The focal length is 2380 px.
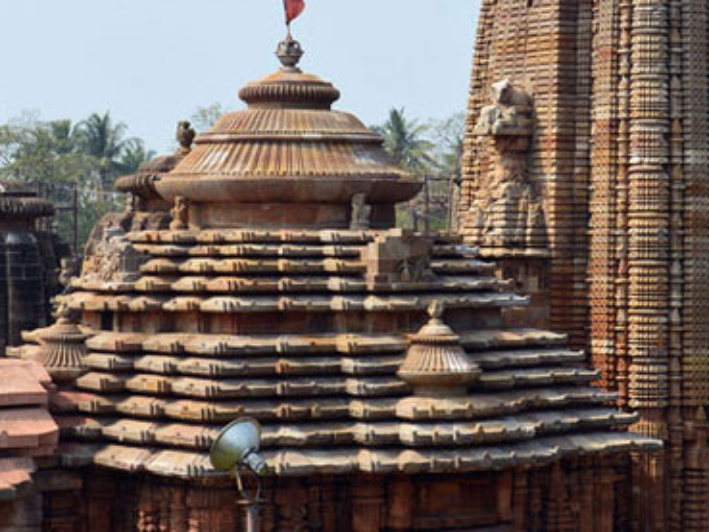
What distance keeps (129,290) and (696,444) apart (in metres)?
7.97

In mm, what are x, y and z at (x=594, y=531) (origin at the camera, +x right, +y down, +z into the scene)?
(2775, 3066, 27378)

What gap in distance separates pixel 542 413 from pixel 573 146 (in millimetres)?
5477

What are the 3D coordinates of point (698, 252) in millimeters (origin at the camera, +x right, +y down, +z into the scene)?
(4407, -172, 30291)

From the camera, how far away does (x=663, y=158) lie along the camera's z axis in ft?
99.2

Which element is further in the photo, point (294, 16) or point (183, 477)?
point (294, 16)

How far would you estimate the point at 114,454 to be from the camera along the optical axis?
25.7 m

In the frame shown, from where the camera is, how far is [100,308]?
89.8 feet

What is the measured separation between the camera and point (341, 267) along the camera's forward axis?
26.4 m

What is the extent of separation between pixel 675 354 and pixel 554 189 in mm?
2688

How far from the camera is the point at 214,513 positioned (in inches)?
984

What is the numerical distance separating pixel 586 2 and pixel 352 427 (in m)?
8.45

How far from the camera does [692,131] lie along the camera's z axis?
99.2 feet

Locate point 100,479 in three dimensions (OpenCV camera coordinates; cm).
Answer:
(-278, 235, 2630)

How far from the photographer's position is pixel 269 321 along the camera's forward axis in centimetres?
2603

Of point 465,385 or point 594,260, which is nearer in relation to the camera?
point 465,385

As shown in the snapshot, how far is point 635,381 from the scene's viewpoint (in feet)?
99.8

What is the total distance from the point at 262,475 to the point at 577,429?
13.7 feet

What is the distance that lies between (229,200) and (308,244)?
1438mm

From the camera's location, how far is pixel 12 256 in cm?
4565
